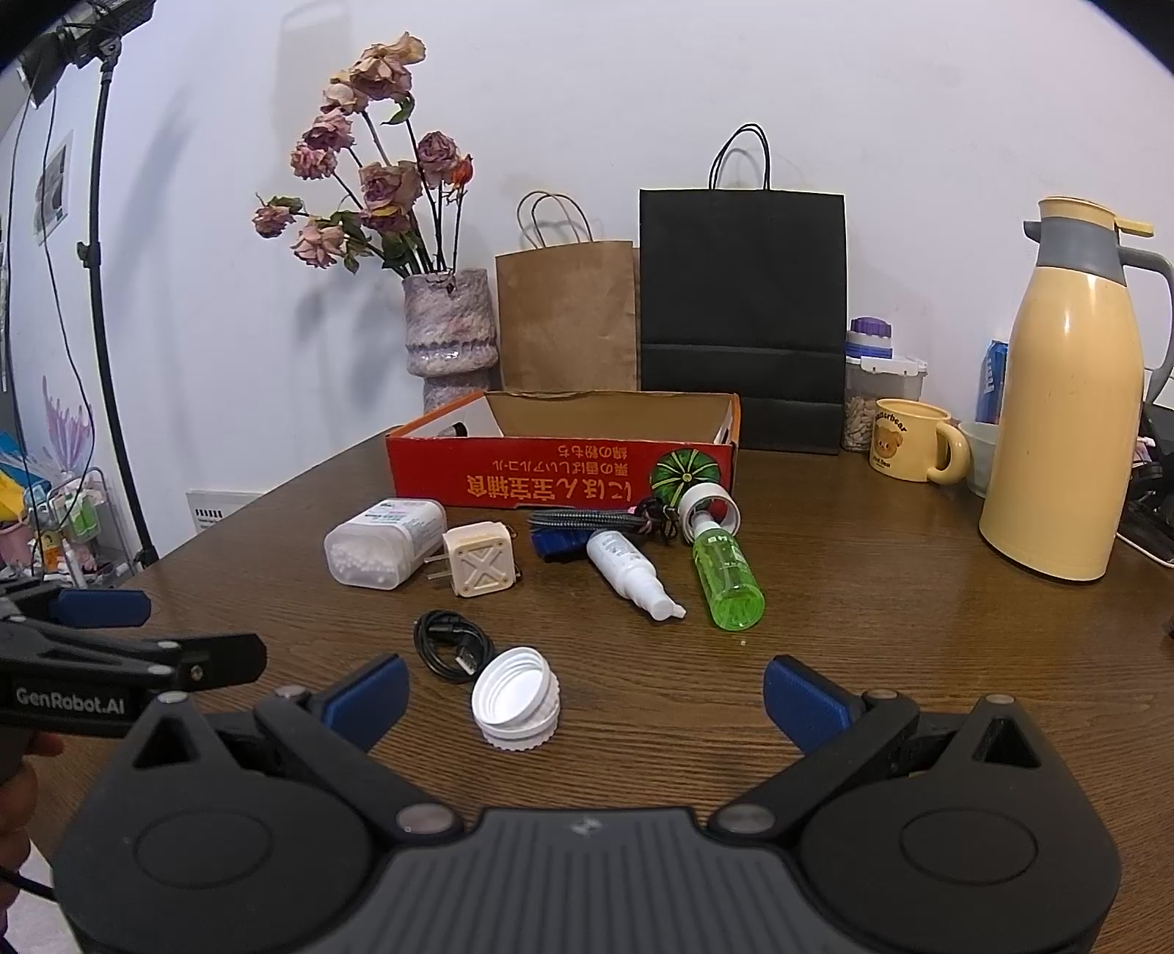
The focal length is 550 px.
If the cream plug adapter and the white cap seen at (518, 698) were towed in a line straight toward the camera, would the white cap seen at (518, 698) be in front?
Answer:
yes
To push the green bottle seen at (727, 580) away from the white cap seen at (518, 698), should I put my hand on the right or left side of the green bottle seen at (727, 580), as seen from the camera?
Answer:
left
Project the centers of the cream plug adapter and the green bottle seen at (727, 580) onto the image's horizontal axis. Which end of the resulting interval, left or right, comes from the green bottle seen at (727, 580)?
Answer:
right
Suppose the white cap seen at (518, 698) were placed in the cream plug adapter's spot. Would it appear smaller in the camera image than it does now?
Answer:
yes
